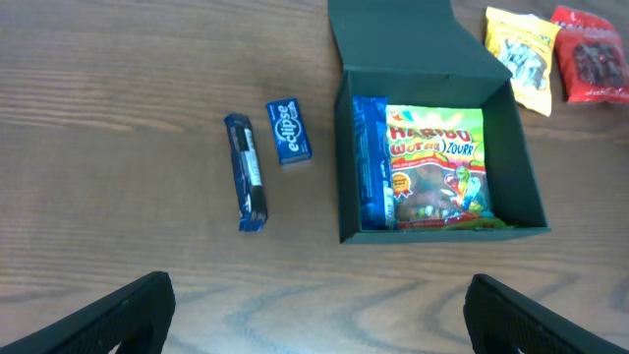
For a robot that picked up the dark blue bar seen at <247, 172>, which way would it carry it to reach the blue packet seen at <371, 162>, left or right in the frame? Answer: Right.
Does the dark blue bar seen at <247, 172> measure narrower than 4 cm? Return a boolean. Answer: True
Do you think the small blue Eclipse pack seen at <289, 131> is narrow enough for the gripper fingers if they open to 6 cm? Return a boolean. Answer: True
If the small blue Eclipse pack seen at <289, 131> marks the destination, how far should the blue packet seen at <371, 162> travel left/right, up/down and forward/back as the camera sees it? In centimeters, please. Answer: Left: 9.3 cm, up: 3.8 cm, forward: 2.5 cm.
